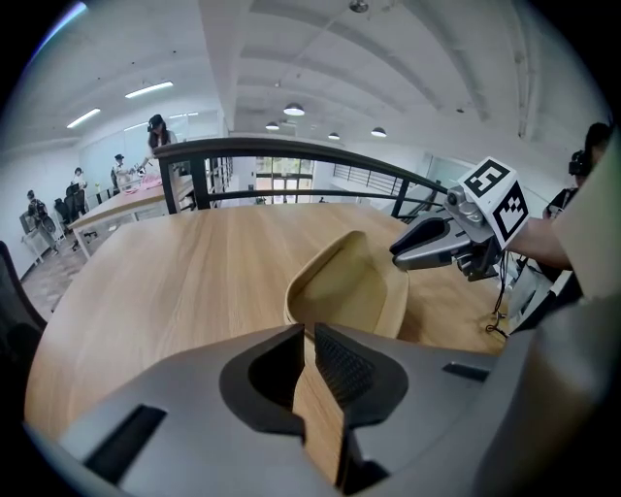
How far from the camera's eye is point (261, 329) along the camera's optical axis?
6.85 inches

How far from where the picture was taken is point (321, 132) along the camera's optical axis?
16.526ft

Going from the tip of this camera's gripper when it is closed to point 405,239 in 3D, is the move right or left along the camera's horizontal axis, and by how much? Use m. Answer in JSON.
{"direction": "right", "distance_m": 0.138}

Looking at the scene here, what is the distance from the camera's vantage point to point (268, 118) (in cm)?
407.1

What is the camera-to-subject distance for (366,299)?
0.176 m

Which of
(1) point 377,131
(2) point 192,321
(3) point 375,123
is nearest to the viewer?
(2) point 192,321

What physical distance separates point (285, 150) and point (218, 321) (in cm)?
65.6

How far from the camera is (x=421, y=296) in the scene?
0.249 meters

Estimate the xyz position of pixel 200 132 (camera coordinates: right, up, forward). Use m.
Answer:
(-2.988, 3.264, 2.811)

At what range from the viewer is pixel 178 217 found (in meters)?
0.409

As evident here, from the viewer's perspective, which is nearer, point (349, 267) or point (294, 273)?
point (349, 267)

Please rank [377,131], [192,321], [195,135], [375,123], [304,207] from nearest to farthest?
[192,321]
[304,207]
[195,135]
[377,131]
[375,123]

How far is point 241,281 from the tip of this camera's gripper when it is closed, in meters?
0.176

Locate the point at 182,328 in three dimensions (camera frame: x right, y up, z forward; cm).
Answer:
(-17.0, -10.4, 14.8)

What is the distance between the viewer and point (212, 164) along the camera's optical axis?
1.366 metres

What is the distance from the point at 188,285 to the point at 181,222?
0.309 m

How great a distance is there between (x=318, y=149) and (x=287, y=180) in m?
6.419

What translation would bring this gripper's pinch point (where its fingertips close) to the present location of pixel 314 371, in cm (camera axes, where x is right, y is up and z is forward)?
(-0.2, -8.6, 3.3)

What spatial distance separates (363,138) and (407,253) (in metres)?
6.915

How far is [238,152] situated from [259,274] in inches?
21.26

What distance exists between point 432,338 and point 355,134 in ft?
23.642

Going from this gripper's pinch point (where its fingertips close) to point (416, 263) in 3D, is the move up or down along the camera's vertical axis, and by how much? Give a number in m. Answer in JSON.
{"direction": "up", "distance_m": 0.037}

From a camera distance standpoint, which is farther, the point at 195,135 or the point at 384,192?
the point at 384,192

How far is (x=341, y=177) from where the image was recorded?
6547 millimetres

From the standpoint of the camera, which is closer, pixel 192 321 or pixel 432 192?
pixel 192 321

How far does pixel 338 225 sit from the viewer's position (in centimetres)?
47.9

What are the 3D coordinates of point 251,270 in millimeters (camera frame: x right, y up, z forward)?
(-107, -35, 262)
